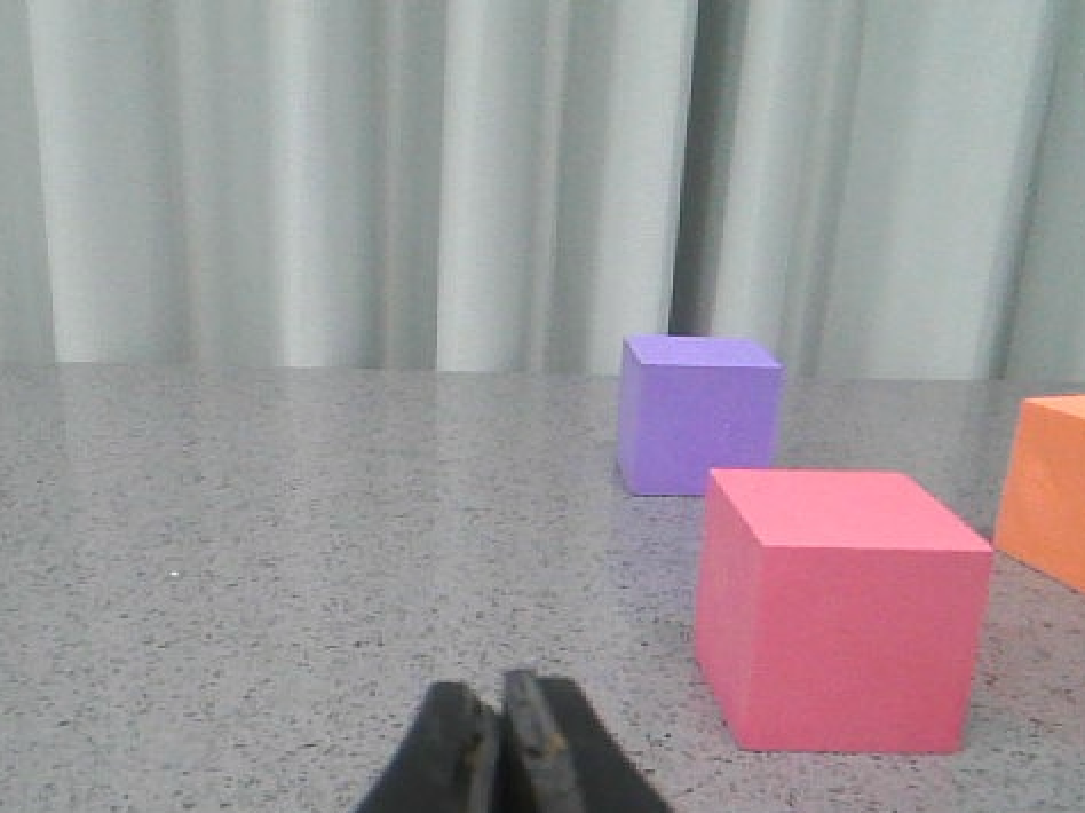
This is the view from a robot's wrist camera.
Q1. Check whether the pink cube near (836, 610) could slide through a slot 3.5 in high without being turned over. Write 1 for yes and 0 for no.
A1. 1

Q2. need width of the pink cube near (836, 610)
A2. 3.2 in

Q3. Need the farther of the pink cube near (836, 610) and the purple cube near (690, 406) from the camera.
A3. the purple cube

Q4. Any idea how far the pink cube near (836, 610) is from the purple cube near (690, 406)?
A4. 8.1 in

